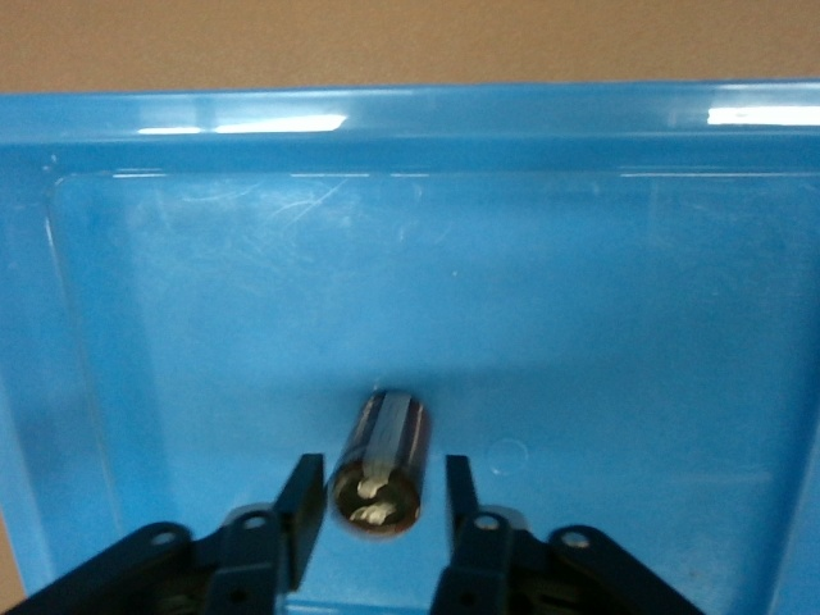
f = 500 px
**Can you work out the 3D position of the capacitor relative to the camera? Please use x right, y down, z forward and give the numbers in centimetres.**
(-1.0, 4.6, 14.8)

